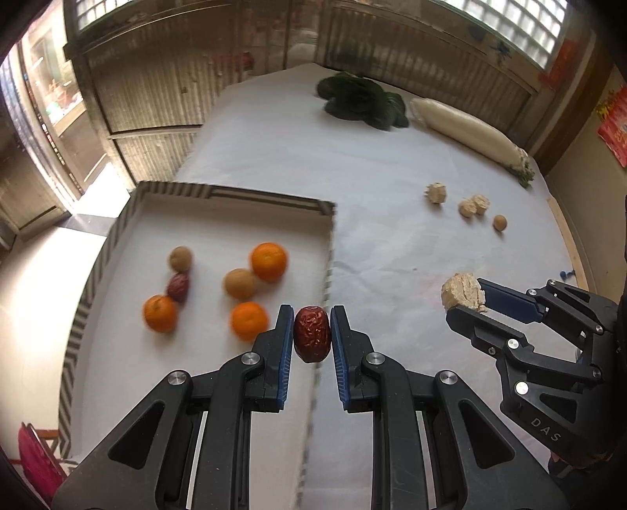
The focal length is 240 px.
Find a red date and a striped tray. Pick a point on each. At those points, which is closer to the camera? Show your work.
Red date: at (312, 333), depth ≈ 10.9 cm
Striped tray: at (235, 193), depth ≈ 22.6 cm
Compare the depths: 10.9 < 22.6
Closer to the camera: red date
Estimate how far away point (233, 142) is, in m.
0.31
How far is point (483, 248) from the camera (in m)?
0.27
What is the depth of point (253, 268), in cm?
20.0
